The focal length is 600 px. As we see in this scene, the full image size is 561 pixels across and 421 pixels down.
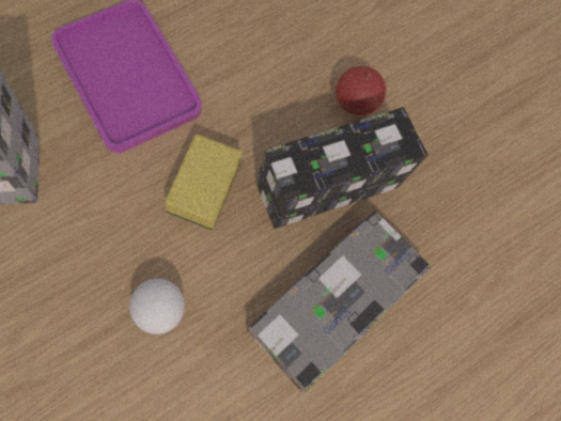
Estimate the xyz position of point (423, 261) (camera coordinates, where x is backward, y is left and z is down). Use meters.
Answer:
(-0.666, -0.154, 0.055)

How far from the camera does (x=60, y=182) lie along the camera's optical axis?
674mm

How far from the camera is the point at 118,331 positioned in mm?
632

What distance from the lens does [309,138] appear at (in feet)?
2.053

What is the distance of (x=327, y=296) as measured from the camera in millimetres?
639

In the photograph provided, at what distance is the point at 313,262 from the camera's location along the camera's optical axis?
2.255ft

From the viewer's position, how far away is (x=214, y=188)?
659mm

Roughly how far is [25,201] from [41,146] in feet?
0.237

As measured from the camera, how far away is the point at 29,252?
644 millimetres

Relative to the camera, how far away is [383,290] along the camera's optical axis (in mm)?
650

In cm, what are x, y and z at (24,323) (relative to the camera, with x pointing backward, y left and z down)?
(-62.0, 27.3, 12.1)

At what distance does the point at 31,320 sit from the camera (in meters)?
0.622

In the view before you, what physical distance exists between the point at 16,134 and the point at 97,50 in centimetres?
19.7

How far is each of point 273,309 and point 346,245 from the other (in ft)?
0.355

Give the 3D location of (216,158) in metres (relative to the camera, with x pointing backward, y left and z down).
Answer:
(-0.671, 0.072, -0.059)
